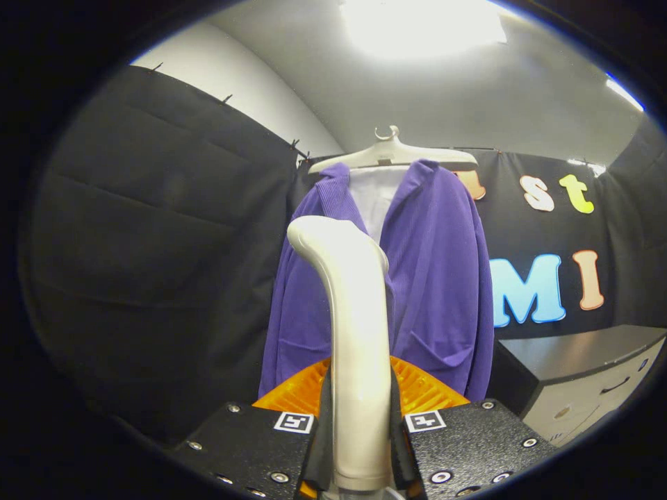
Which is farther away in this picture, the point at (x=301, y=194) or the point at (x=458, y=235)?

the point at (x=301, y=194)

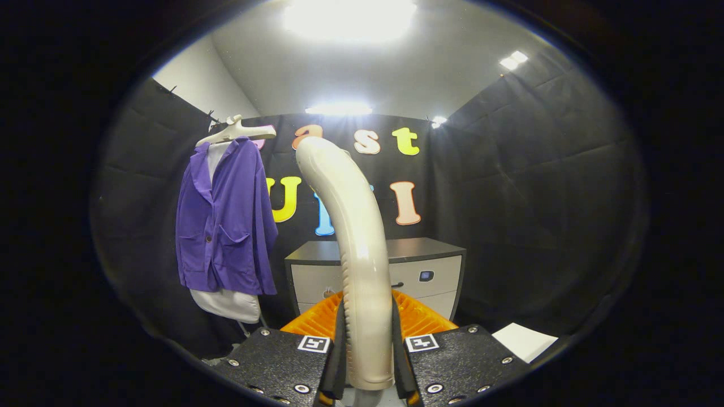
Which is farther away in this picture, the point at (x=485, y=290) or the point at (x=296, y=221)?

the point at (x=296, y=221)

